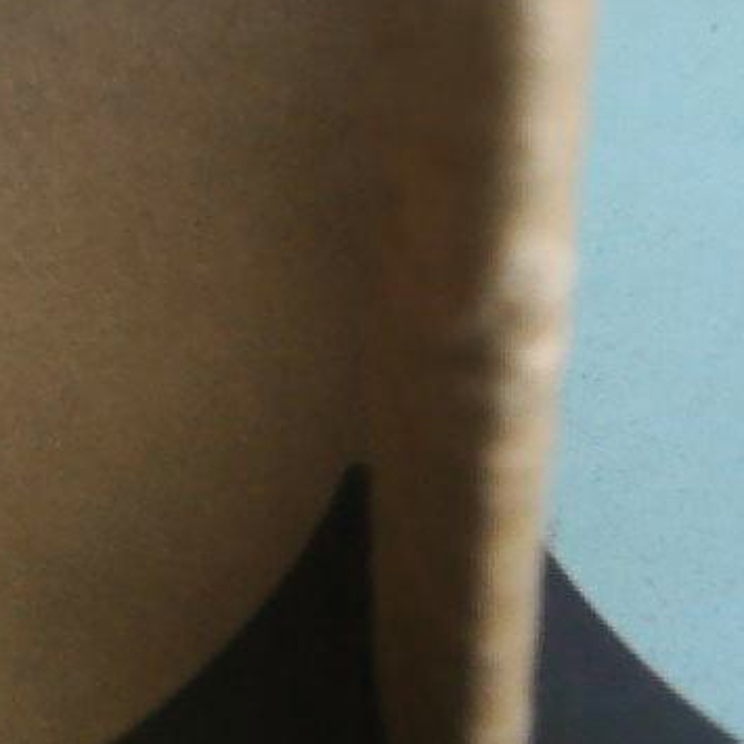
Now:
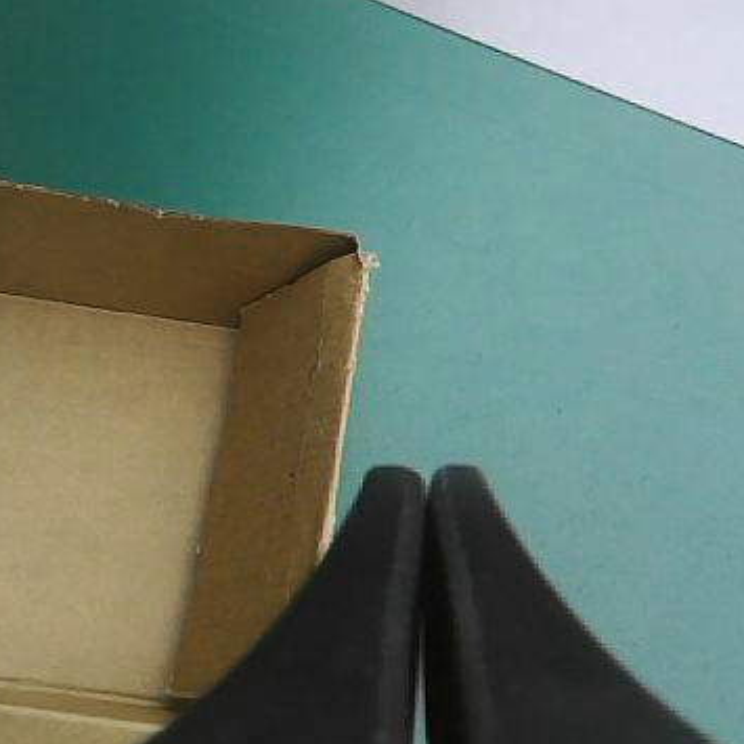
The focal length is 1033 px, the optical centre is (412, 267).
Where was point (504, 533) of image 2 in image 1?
on the gripper
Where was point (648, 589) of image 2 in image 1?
[672, 372]
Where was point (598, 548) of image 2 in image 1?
[609, 324]
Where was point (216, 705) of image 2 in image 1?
on the gripper
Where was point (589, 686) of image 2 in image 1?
on the gripper
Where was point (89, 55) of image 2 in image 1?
out of view
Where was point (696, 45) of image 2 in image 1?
out of view
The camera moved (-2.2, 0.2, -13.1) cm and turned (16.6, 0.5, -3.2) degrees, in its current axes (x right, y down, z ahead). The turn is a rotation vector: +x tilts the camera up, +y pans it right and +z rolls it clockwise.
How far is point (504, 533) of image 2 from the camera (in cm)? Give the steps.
Match in image 1: it moves with the camera, so can't triangulate
Depth by eye ≈ 10.1 cm
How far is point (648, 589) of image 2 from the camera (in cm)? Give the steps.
Match in image 1: (672, 372)
Lens distortion: small
Without the rotation = (672, 372) rotated by (-16.6, -0.5, 3.2) degrees = (667, 708)
Disparity in y = 708 - 589 = 119 px
Pixels from centre = 708 - 267 = 441 px
Depth = (focal length · move down - pixels from centre · move ahead) / disparity = (1033 · 0.2 - 441 · (-13.1)) / 119 = (206.6 - (-5777.1)) / 119 = 5983.7 / 119 = 50.3 cm
